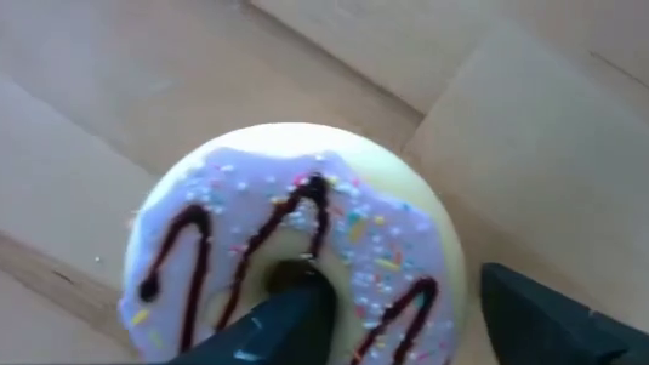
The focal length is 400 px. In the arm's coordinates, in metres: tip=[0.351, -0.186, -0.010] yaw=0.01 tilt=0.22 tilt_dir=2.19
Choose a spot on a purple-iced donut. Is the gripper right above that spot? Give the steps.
Purple-iced donut: pixel (400, 252)
Spot straight below the gripper: (416, 285)
Offset right in the image ≈ -0.003 m
Offset up in the image ≈ 0.015 m
Image right, in the arm's axes = (cos(yaw), sin(yaw)) = (cos(0.01), sin(0.01)) = (1.000, 0.010)
Image up, in the arm's axes = (-sin(yaw), cos(yaw)) = (-0.010, 1.000)
Move = offset right · image right + offset up · image up = -0.003 · (1.000, 0.010) + 0.015 · (-0.010, 1.000) = (-0.003, 0.015) m
Target = tip + move = (0.351, -0.186) + (-0.003, 0.015) = (0.348, -0.171) m
Length of the move = √((-0.003)² + 0.015²) = 0.015 m
Lined up (within 0.02 m)? 0.015 < 0.02, so yes
